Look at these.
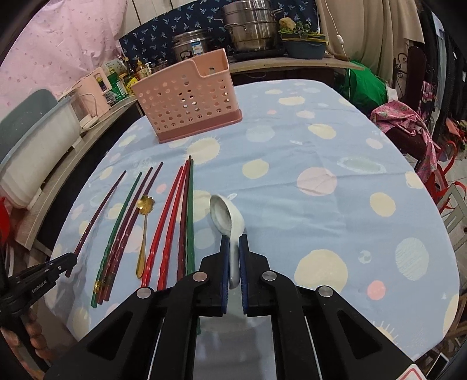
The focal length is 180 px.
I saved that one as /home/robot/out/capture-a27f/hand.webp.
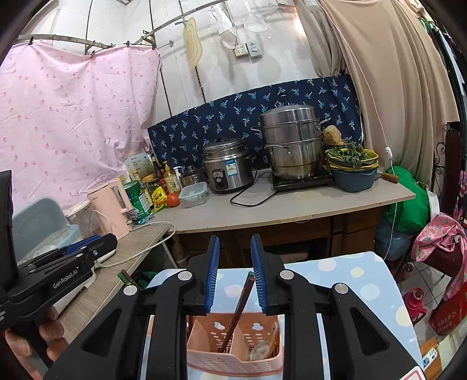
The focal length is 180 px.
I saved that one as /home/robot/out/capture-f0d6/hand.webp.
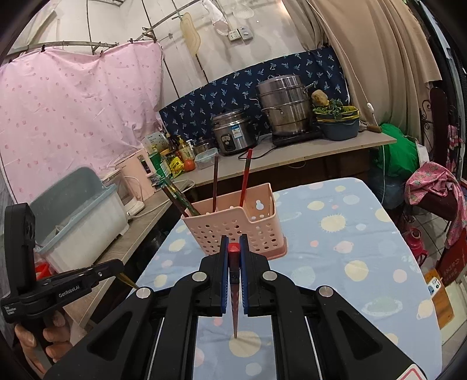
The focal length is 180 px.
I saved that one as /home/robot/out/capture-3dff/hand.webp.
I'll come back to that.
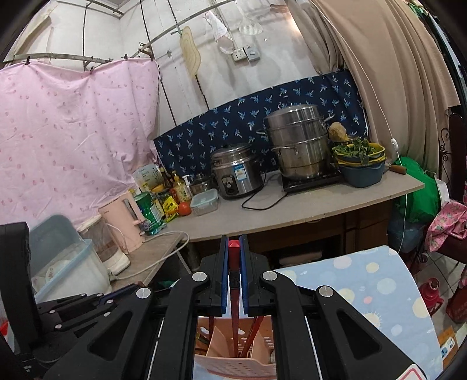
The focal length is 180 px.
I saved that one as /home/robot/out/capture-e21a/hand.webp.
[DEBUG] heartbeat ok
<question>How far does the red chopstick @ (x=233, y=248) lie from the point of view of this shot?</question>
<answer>107 mm</answer>
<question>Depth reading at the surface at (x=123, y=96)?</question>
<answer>869 mm</answer>
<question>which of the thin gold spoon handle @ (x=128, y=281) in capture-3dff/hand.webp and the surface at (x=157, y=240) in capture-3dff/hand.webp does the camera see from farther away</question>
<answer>the surface at (x=157, y=240) in capture-3dff/hand.webp</answer>
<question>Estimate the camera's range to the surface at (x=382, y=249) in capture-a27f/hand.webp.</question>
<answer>123 mm</answer>
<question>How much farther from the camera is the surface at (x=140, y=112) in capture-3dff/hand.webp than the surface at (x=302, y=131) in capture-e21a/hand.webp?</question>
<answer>409 mm</answer>
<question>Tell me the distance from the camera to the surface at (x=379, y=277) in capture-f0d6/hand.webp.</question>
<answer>286 mm</answer>
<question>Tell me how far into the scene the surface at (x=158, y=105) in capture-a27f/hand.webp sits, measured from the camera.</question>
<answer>288 mm</answer>
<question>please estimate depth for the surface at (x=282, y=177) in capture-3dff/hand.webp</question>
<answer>877 mm</answer>
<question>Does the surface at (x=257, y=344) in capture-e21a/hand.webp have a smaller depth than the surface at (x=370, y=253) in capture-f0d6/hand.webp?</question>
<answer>yep</answer>
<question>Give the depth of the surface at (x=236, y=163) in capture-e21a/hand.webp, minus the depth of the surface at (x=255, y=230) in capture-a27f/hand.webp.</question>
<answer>701 mm</answer>
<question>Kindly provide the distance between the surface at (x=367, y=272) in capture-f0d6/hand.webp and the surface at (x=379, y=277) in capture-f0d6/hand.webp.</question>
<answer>36 mm</answer>
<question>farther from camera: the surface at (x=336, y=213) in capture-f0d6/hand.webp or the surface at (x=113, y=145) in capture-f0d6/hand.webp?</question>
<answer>the surface at (x=113, y=145) in capture-f0d6/hand.webp</answer>
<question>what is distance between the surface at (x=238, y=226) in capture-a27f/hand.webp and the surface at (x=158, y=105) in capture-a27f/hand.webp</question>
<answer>285 mm</answer>
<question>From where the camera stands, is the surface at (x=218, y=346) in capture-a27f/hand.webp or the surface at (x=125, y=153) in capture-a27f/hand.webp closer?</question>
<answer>the surface at (x=218, y=346) in capture-a27f/hand.webp</answer>
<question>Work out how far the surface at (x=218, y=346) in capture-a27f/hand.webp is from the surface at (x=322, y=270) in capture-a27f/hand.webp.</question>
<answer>108 mm</answer>
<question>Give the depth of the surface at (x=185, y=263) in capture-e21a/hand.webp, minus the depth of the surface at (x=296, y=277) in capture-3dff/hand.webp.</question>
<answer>509 mm</answer>
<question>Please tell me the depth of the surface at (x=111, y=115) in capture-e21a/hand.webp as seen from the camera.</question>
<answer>837 mm</answer>
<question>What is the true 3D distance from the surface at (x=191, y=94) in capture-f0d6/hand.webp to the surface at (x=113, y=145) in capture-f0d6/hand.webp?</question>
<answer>637 mm</answer>
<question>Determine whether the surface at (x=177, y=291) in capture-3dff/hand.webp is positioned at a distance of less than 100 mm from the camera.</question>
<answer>yep</answer>
